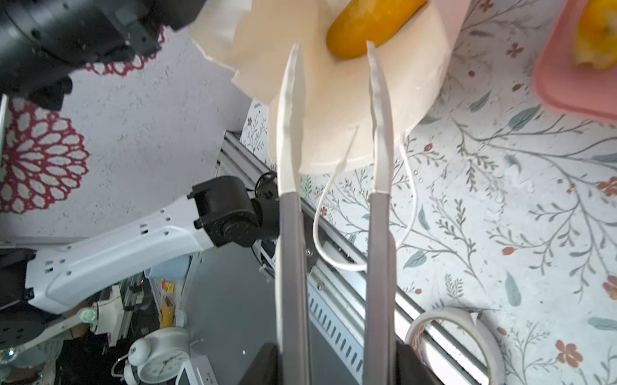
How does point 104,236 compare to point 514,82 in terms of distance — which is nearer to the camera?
point 514,82

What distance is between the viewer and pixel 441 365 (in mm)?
293

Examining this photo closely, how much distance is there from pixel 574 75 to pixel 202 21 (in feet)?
1.019

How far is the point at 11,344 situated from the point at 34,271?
86 mm

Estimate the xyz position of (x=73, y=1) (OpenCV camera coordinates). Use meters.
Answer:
(-0.141, -0.108, 0.193)

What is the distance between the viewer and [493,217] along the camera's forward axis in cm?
27.0

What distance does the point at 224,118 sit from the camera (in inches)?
28.17

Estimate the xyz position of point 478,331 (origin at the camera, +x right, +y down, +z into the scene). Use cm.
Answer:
(15.5, 11.9, 25.1)

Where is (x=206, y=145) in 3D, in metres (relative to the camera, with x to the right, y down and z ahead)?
(-0.236, -0.105, 0.718)

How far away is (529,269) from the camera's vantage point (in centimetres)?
24.4

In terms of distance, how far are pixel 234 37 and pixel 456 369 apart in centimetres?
35.8

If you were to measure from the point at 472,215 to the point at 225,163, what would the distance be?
0.564 meters

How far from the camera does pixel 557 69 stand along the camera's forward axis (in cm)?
23.9

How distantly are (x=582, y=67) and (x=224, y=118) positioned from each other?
653 millimetres

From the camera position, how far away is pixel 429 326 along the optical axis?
307 mm

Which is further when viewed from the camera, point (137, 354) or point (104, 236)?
point (137, 354)

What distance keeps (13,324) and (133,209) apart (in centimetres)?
33.6

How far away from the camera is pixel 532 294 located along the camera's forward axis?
0.240 metres

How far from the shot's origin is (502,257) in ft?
0.856

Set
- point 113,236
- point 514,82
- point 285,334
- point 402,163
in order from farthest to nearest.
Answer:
1. point 113,236
2. point 402,163
3. point 514,82
4. point 285,334

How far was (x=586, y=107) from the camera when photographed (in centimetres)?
22.2

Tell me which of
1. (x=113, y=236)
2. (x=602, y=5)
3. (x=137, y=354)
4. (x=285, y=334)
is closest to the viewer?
(x=285, y=334)

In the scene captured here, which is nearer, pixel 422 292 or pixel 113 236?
pixel 422 292
